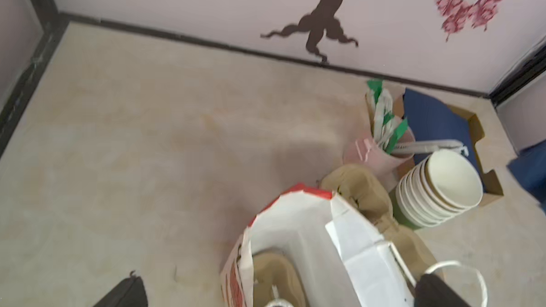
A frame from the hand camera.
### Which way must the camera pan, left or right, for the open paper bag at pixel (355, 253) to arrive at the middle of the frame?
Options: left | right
right

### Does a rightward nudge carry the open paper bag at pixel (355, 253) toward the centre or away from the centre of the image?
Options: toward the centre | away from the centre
away from the centre

